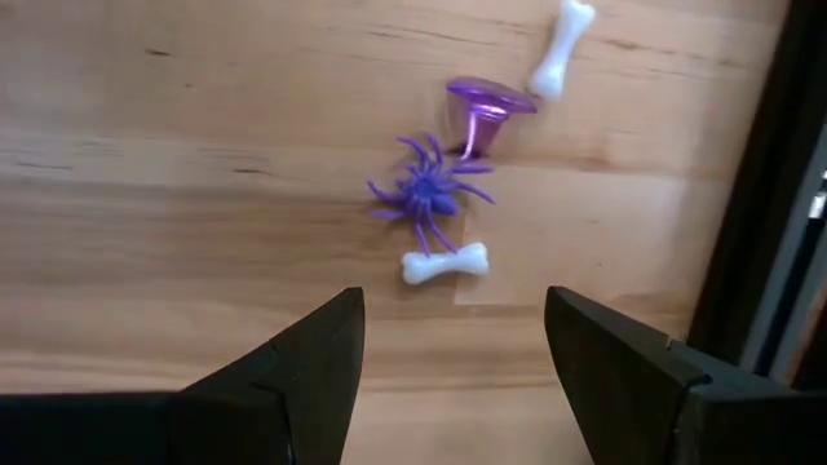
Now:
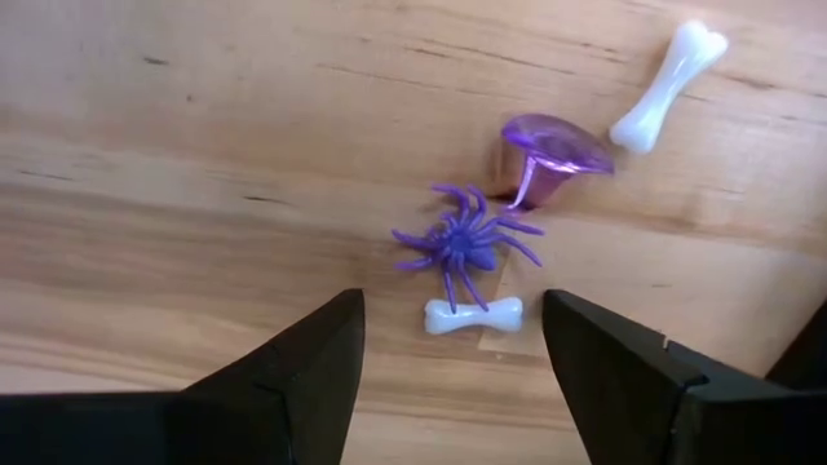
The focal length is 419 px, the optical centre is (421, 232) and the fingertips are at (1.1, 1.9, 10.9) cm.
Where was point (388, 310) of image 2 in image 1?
[370, 272]
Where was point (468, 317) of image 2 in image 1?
[442, 263]
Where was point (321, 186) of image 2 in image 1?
[302, 154]
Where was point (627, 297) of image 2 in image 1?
[571, 234]
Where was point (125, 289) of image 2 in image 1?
[122, 280]
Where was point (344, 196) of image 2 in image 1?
[323, 161]
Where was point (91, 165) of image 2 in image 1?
[91, 153]
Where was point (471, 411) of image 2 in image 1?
[456, 376]
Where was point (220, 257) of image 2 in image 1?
[214, 235]
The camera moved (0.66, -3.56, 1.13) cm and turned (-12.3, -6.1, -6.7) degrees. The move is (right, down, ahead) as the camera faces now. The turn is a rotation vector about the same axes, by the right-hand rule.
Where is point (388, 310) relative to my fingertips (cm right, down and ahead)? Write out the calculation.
Same point in image 1: (370, 272)
Lens distortion: small
Corrected for the turn = (370, 272) rotated by (12.3, 6.1, 6.7) degrees = (416, 178)
Shift in y = 178 - 310 = -132 px
Pixels from centre = 178 - 232 = -54 px
Depth = (focal length * move down - pixels from centre * move ahead) / shift = (419 * (-3.56) - (-54) * 1.13) / (-132) = (-1491.64 - (-61.02)) / (-132) = -1430.62 / (-132) = 10.8 cm
Right of the camera = (x - centre x) * depth / focal length = (388 - 421) * 10.8 / 419 = -0.9 cm
Down from the camera = (y - centre y) * depth / focal length = (310 - 232) * 10.8 / 419 = 2.0 cm
Offset = (right, down, depth) - fingertips = (-0.9, 2.0, 10.8) - (1.1, 1.9, 10.9) = (-2.0, 0.1, -0.1) cm
Would the fingertips close on that exact spot? yes
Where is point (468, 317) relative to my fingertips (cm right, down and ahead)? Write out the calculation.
Same point in image 1: (442, 263)
Lens distortion: small
Corrected for the turn = (442, 263) rotated by (12.3, 6.1, 6.7) degrees = (489, 178)
Shift in y = 178 - 317 = -139 px
Pixels from centre = 178 - 232 = -54 px
Depth = (focal length * move down - pixels from centre * move ahead) / shift = (419 * (-3.56) - (-54) * 1.13) / (-139) = (-1491.64 - (-61.02)) / (-139) = -1430.62 / (-139) = 10.3 cm
Right of the camera = (x - centre x) * depth / focal length = (468 - 421) * 10.3 / 419 = 1.2 cm
Down from the camera = (y - centre y) * depth / focal length = (317 - 232) * 10.3 / 419 = 2.1 cm
Offset = (right, down, depth) - fingertips = (1.2, 2.1, 10.3) - (1.1, 1.9, 10.9) = (0.1, 0.2, -0.6) cm
Would the fingertips close on that exact spot? yes
